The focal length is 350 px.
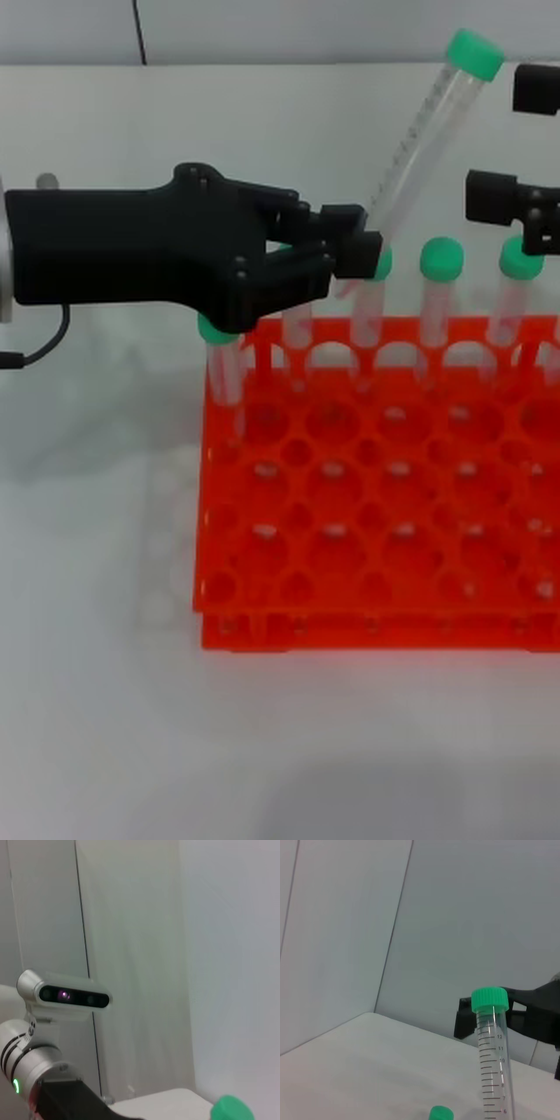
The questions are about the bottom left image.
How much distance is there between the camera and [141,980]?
140.1cm

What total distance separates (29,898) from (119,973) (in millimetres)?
694

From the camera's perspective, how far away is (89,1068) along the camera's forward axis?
6.838 feet

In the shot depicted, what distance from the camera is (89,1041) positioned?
2.066 m

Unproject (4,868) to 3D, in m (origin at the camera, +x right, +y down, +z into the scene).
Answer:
(-0.700, -0.574, 1.822)

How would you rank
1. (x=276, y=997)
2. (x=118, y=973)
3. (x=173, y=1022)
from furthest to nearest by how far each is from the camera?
(x=118, y=973) → (x=173, y=1022) → (x=276, y=997)

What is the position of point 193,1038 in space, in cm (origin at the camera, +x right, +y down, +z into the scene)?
(13.3, 14.7, 88.8)

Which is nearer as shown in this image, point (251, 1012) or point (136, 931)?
point (251, 1012)

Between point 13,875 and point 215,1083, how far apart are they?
1.527m

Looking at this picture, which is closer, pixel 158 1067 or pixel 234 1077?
pixel 234 1077

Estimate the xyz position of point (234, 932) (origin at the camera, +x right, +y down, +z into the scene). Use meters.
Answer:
(0.185, -0.093, 0.699)

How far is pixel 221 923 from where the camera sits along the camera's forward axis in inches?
28.78

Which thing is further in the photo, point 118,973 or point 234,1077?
point 118,973

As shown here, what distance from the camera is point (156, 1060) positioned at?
1372 millimetres

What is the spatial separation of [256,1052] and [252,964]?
0.168 metres

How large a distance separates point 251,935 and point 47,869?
4.945 ft

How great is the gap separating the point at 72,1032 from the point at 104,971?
48.3 cm

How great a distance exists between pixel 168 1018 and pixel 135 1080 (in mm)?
472

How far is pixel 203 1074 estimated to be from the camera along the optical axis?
2.847 feet

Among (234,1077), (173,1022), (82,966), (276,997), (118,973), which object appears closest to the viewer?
(276,997)

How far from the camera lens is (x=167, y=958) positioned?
1.207 metres

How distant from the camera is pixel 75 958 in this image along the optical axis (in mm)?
1984

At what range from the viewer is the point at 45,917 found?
1909 mm
